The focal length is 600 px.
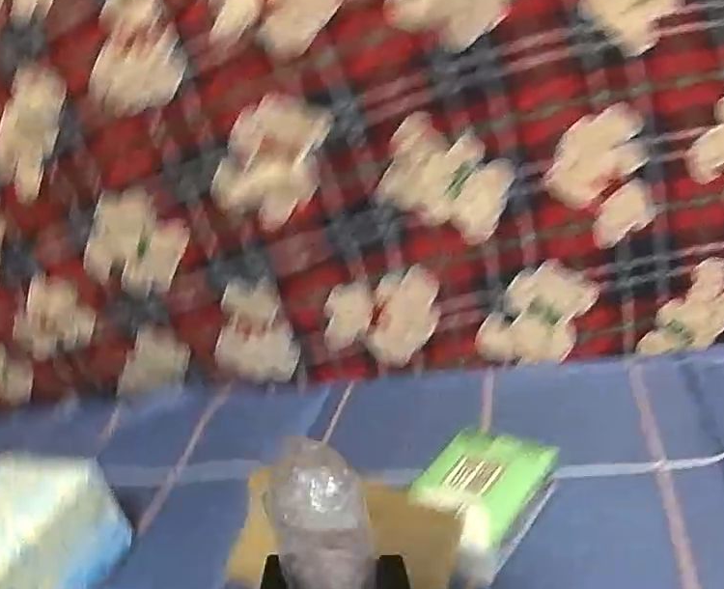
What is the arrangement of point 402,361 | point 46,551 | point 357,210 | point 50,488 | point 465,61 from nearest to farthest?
point 46,551, point 50,488, point 465,61, point 357,210, point 402,361

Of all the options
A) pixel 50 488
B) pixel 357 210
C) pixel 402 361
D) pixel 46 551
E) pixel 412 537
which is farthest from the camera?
pixel 402 361

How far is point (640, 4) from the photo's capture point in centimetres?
27.6

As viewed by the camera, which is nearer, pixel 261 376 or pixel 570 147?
pixel 570 147

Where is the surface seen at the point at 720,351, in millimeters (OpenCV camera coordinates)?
(226, 25, 325)

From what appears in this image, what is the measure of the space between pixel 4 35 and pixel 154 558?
1.111 feet

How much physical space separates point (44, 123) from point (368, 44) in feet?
0.684

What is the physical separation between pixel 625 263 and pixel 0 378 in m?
0.493

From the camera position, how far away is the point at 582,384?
33.3 cm

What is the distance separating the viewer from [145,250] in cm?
37.5

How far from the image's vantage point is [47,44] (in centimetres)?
31.4

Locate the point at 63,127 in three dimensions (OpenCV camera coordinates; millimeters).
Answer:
(-187, -116, 339)

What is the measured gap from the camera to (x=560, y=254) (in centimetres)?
34.4

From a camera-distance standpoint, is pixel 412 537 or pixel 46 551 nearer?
pixel 412 537

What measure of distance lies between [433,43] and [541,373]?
0.204m

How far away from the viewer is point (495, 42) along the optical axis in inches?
11.82

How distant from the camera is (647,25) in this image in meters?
0.280

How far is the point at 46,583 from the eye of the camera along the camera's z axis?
21.7 centimetres

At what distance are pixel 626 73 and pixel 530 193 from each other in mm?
93

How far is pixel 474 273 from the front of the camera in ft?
1.180

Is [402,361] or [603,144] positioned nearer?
[603,144]

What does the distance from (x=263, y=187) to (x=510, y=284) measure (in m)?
0.159

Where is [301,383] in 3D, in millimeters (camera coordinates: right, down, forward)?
(-42, 62, 408)
